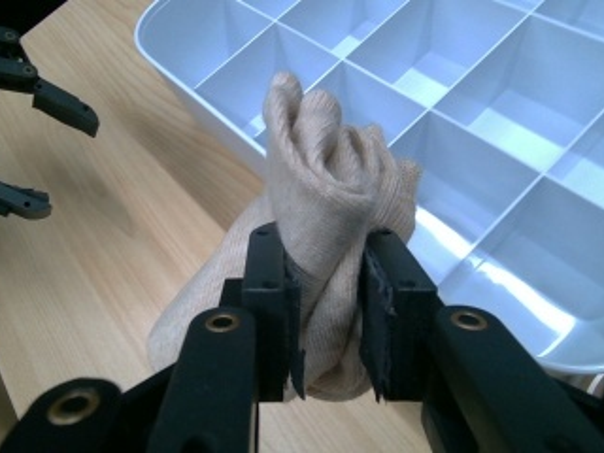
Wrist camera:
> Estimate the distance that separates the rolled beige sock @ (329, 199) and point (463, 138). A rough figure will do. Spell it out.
fifteen centimetres
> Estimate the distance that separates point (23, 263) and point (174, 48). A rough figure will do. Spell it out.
twenty centimetres
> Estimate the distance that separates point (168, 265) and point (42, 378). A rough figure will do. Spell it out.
eleven centimetres
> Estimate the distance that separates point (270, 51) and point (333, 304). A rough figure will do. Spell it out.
twenty-three centimetres
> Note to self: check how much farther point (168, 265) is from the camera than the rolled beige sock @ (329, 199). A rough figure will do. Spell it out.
nineteen centimetres
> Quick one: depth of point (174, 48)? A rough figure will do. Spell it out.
twenty-eight centimetres
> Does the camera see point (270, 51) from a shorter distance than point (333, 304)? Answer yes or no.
no
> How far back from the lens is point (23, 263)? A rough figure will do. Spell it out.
thirty centimetres
